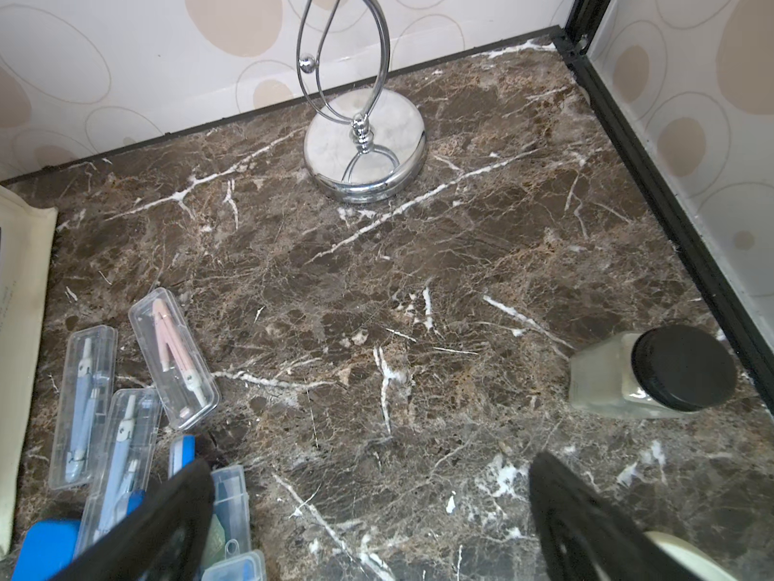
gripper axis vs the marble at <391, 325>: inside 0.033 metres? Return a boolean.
False
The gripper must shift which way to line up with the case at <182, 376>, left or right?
left
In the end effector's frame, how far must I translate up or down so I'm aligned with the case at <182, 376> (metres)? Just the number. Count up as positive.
-0.120
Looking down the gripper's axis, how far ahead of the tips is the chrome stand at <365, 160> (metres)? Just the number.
0.318
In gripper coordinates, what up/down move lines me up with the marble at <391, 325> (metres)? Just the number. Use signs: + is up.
-0.080
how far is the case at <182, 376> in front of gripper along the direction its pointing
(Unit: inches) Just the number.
7.0
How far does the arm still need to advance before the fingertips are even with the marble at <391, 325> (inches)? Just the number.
7.9
